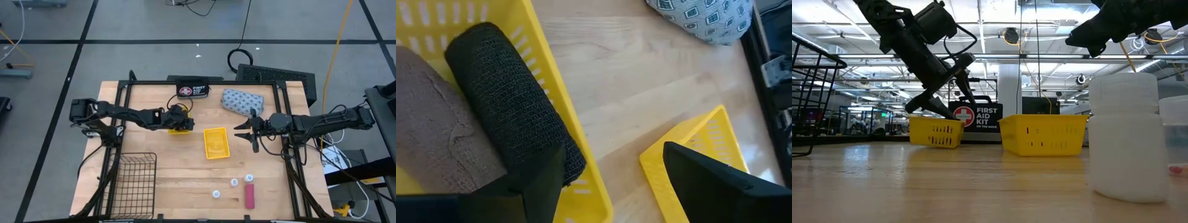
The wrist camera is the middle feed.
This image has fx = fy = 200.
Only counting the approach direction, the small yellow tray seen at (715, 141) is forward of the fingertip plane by 12.3 cm.
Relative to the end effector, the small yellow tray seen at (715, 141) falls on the right.
